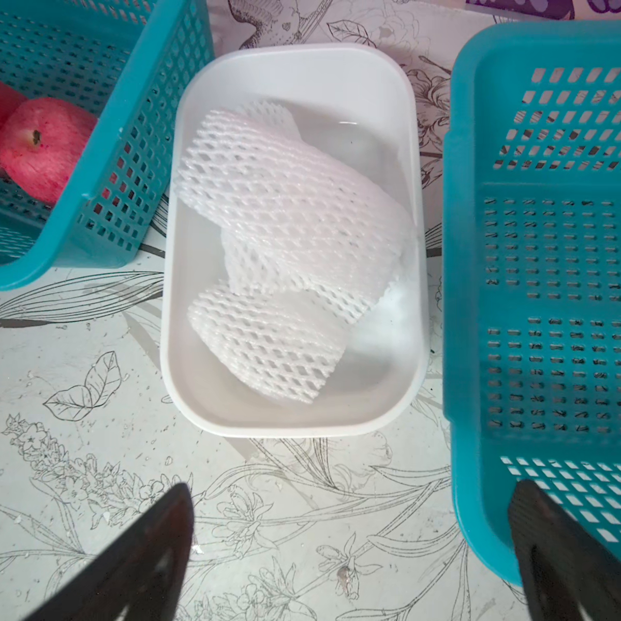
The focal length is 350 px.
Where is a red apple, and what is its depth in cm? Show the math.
Position in the image: (47, 130)
Edges: (20, 186), (61, 100)
Apparent span = √((61 − 20)² + (186 − 100)²) = 95 px
Actual span ≈ 6.1 cm
Depth = focal length × actual span ÷ apparent span = 350 × 6.1 ÷ 95 = 22.5 cm
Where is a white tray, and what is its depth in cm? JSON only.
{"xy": [344, 89], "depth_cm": 26.7}
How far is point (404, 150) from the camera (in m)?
0.240
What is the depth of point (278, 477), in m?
0.259
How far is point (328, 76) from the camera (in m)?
0.259
